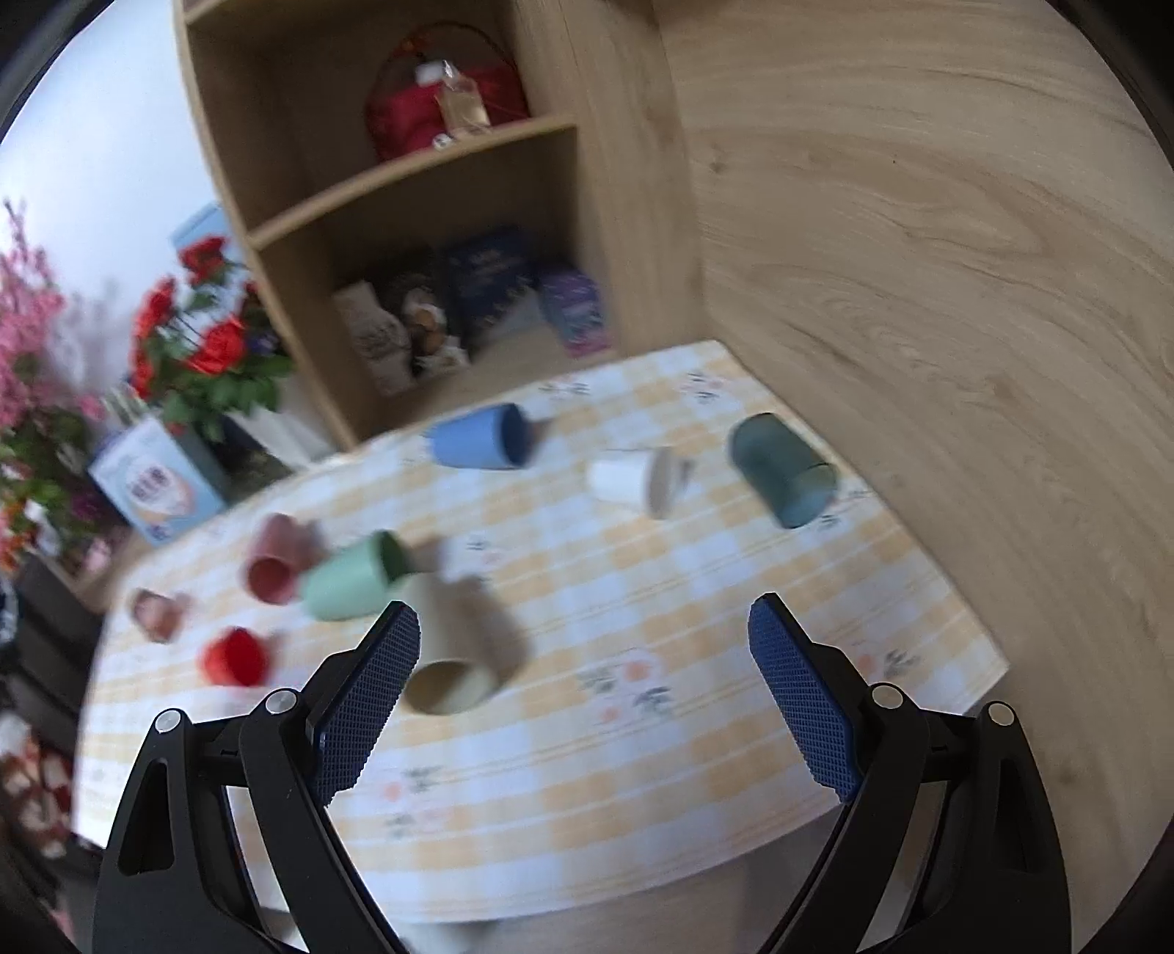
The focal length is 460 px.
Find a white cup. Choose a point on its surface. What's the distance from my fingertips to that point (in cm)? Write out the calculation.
Where the fingertips would meet: pixel (582, 613), depth ≈ 12.9 cm
White cup: pixel (642, 478), depth ≈ 37.7 cm
Forward = object depth − fingertip depth = 37.7 − 12.9 = 24.8 cm
Right of the fingertips ≈ 5.2 cm
Down from the fingertips ≈ -4.4 cm
Distance = √(forward² + right² + down²) = √(24.8² + 5.2² + (-4.4)²) = 25.7 cm
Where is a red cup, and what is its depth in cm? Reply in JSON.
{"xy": [234, 660], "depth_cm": 33.1}
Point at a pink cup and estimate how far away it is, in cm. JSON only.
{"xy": [283, 551], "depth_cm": 41.4}
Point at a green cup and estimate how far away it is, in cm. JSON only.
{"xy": [344, 588], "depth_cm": 35.9}
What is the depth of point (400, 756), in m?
0.288
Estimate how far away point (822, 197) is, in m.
0.278
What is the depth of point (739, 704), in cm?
27.3
